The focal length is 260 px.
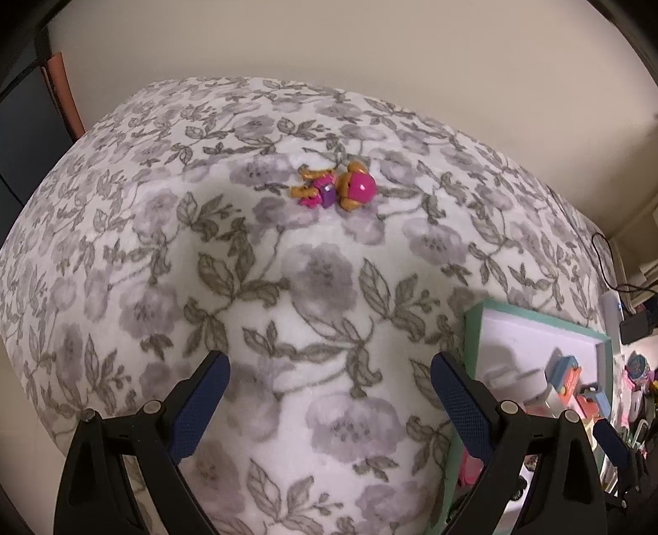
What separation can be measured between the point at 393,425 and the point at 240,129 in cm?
40.8

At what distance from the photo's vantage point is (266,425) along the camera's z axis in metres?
0.163

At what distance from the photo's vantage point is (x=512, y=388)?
0.152 meters

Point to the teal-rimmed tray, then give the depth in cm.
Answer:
[469,351], 18.8 cm

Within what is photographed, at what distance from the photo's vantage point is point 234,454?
0.148 metres

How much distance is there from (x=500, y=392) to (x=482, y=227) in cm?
19.6

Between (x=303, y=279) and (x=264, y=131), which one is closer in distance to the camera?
(x=303, y=279)

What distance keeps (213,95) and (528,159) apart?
628 mm

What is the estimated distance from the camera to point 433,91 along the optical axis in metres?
0.357

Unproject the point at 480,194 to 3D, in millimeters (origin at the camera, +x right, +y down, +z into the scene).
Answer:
(211, -105, 305)

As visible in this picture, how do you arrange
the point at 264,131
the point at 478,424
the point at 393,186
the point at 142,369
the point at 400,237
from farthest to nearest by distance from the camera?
1. the point at 264,131
2. the point at 393,186
3. the point at 400,237
4. the point at 142,369
5. the point at 478,424

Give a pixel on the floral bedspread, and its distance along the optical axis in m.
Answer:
[312,287], 0.221 m

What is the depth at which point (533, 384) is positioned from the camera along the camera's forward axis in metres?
0.144

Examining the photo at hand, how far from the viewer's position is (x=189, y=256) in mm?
223

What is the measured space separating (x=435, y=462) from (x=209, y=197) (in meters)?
0.343

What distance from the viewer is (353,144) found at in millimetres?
319

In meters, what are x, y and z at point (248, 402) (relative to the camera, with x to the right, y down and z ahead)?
(-0.062, 0.102, 0.171)

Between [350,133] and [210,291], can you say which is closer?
[210,291]

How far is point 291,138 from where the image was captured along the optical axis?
1.044ft
